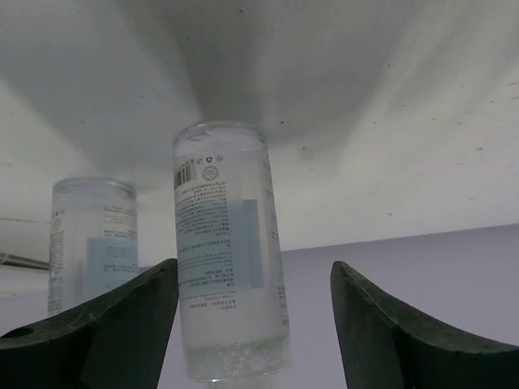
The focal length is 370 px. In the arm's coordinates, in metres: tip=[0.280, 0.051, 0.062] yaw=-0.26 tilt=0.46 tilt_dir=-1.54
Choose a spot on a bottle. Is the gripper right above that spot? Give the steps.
Bottle: at (94, 241)
Where the gripper would land: (238, 148)
Offset right in the picture ≈ -0.074 m
Offset up in the picture ≈ -0.018 m
Picture right, in the arm's axes = (cos(yaw), sin(yaw)) = (cos(-0.26), sin(-0.26)) = (0.966, -0.257)
Picture up, in the arm's axes = (-sin(yaw), cos(yaw)) = (0.257, 0.966)
Move = offset right · picture right + offset up · picture up = -0.074 · (0.966, -0.257) + (-0.018) · (0.257, 0.966) = (-0.076, 0.002) m
Target = tip + move = (0.280, 0.051) + (-0.076, 0.002) = (0.204, 0.053) m
Distance to move = √((-0.076)² + 0.002²) = 0.076 m
Lined up (within 0.02 m)? 0.076 ≥ 0.02, so no
